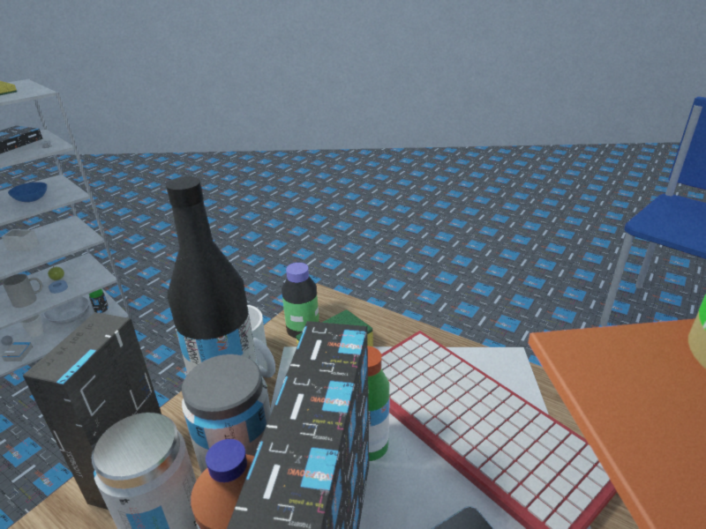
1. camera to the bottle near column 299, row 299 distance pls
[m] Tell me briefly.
Around 0.695 metres.
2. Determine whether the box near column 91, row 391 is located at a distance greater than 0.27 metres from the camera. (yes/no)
yes
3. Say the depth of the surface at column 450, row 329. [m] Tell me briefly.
It's 2.118 metres away.
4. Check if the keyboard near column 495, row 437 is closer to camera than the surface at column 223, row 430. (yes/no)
no
